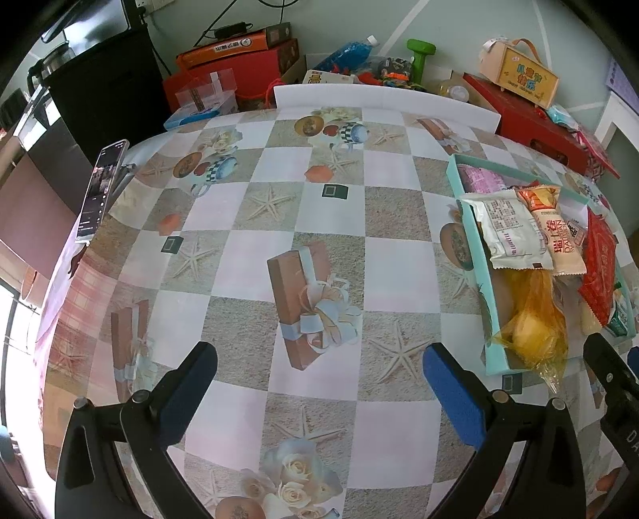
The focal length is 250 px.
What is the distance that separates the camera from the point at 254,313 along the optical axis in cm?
18.0

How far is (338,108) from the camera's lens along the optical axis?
1.008ft

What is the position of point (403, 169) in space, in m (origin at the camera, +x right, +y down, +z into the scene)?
(0.096, -0.118, 0.246)

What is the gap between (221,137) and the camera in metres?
0.30

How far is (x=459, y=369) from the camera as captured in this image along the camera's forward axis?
80 millimetres

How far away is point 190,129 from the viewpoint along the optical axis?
0.32m

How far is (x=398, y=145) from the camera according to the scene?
266 mm

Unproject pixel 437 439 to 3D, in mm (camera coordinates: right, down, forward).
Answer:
(83, 114, 127)

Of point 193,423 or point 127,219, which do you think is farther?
point 127,219

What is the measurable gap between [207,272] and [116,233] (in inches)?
5.62

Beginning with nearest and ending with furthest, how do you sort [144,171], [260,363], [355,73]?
[260,363] → [144,171] → [355,73]

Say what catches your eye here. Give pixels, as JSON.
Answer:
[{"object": "phone", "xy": [102, 190]}]

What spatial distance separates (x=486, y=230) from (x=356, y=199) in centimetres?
12.4

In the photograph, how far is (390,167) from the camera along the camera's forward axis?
0.814ft

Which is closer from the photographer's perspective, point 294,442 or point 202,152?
point 294,442

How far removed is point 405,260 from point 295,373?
0.405 feet

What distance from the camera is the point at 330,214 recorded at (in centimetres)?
21.9

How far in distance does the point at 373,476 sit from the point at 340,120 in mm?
387
